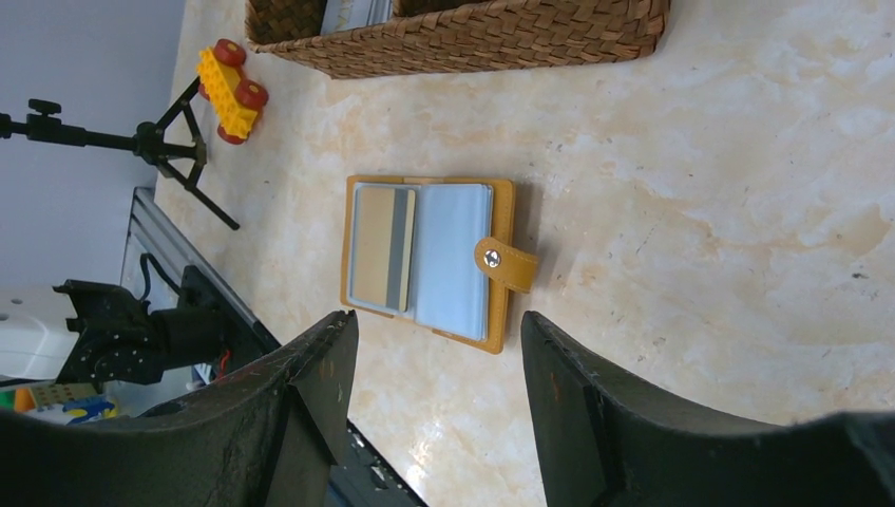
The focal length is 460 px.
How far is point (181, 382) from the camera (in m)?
0.567
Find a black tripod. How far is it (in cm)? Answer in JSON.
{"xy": [44, 129], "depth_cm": 39.9}
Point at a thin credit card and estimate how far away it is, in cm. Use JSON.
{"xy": [383, 203], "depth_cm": 33.1}
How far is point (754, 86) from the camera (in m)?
0.201
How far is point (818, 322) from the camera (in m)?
0.190
